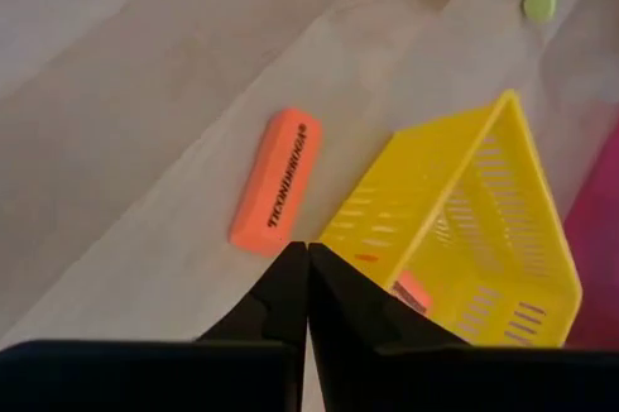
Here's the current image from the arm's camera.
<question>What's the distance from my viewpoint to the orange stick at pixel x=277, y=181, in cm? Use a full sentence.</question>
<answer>From the lens, the orange stick at pixel x=277, y=181 is about 16.1 cm away.</answer>
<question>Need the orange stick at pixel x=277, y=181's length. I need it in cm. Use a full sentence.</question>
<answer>Measured along its longest side, the orange stick at pixel x=277, y=181 is about 5.9 cm.</answer>
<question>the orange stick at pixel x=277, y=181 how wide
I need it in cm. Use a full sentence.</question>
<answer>The physical width of the orange stick at pixel x=277, y=181 comes out to 2.3 cm.</answer>
